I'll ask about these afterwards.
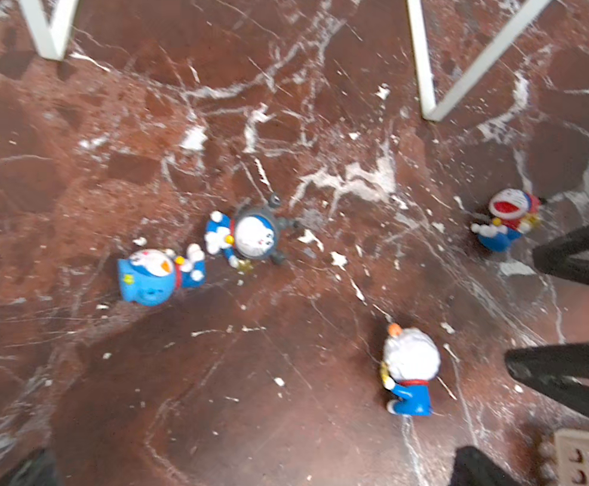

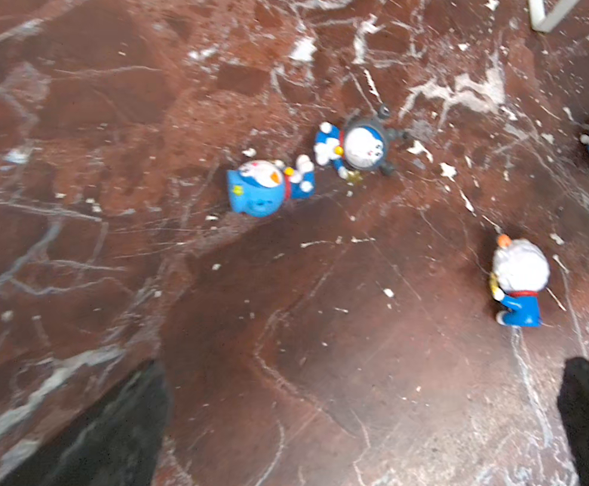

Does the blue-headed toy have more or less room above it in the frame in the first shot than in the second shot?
more
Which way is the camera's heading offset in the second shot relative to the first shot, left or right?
left
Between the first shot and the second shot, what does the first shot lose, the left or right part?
left
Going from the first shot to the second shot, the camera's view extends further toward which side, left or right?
left
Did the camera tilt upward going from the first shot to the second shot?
no
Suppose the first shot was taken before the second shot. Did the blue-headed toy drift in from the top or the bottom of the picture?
the bottom
